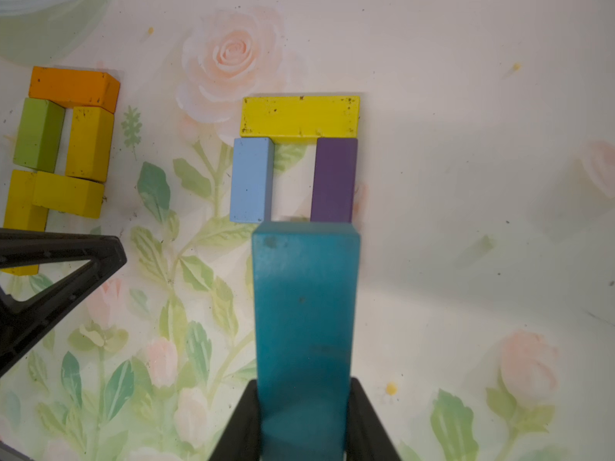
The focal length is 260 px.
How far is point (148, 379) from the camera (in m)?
0.223
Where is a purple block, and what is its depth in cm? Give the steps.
Position in the image: (333, 169)
Opposite edges: (314, 178), (354, 181)
Apparent size = √((354 - 314)² + (181 - 178)²) = 40 px
Real size ≈ 2.9 cm
Depth = focal length · real size / apparent size = 260 · 2.9 / 40 = 18.9 cm
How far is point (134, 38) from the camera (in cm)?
23.6
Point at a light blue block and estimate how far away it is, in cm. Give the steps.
Position in the image: (251, 205)
Opposite edges: (232, 179), (272, 181)
Apparent size = √((272 - 232)² + (181 - 179)²) = 40 px
Real size ≈ 3.1 cm
Depth = focal length · real size / apparent size = 260 · 3.1 / 40 = 20.1 cm
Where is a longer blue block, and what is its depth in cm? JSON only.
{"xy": [304, 254], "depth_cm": 6.8}
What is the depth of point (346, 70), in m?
0.198
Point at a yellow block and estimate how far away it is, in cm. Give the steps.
Position in the image: (304, 118)
Opposite edges: (241, 120), (358, 117)
Apparent size = √((358 - 241)² + (120 - 117)²) = 117 px
Real size ≈ 8.7 cm
Depth = focal length · real size / apparent size = 260 · 8.7 / 117 = 19.3 cm
